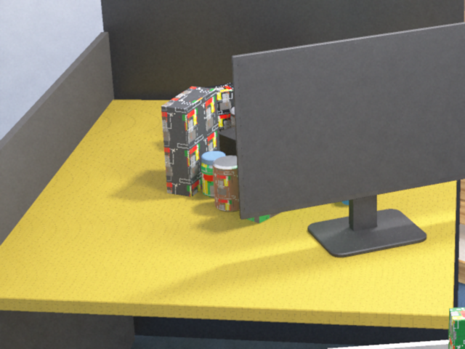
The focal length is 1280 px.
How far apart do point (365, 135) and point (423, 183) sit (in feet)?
0.61

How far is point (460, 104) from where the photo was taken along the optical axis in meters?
2.69

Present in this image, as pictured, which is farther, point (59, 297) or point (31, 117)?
point (31, 117)

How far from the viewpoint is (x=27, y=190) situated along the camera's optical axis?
293.1 centimetres

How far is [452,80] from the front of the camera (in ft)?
8.73

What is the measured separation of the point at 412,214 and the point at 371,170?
7.86 inches

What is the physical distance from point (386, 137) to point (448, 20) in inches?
34.13

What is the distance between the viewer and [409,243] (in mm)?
2673

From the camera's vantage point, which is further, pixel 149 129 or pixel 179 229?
pixel 149 129

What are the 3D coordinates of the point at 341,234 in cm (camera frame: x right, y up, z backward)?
(23.2, -12.7, -271.6)

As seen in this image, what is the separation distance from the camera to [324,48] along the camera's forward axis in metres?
2.54

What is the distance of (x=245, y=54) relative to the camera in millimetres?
2493

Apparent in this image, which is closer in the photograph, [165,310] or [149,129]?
[165,310]

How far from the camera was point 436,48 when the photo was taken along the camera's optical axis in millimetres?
2622

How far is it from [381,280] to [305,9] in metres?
1.15

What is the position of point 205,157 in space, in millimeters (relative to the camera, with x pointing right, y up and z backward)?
(-62, 39, -2928)

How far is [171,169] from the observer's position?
9.713 feet
